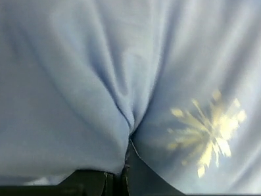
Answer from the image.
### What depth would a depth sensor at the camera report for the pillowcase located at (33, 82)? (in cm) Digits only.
10.4

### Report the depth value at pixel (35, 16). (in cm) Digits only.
10.0

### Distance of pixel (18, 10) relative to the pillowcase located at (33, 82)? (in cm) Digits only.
2.9

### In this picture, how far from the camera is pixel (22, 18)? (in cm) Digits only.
10.0

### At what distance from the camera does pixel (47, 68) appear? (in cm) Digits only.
10.3

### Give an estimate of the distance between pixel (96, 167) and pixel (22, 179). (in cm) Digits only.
3.2

